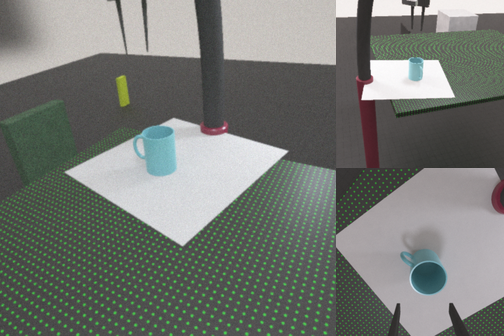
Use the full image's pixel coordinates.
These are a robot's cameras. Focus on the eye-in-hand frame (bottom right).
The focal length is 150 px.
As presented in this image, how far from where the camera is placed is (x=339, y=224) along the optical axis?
40.4 cm

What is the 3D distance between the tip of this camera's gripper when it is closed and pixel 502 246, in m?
0.373

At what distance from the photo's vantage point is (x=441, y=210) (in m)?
0.405

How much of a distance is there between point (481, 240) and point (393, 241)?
244 mm

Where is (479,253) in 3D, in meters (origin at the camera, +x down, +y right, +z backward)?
(0.004, 0.168, -0.440)

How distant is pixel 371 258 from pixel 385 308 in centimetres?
16.6

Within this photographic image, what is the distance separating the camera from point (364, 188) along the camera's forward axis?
38.5 cm

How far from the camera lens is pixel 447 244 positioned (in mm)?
430

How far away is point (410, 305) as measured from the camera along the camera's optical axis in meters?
0.474

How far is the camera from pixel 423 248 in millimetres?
429

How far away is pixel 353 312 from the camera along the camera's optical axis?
475mm

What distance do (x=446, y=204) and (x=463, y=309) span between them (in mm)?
320

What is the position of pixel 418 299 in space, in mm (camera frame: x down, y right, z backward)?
(146, -3, -470)

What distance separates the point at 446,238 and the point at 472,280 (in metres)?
0.151

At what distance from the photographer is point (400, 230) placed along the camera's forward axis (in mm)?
414

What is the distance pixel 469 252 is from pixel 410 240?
0.169 m

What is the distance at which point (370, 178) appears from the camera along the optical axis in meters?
0.380

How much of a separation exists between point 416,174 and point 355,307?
0.421 metres

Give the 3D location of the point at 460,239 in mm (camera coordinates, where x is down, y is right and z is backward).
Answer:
(-34, 111, -427)
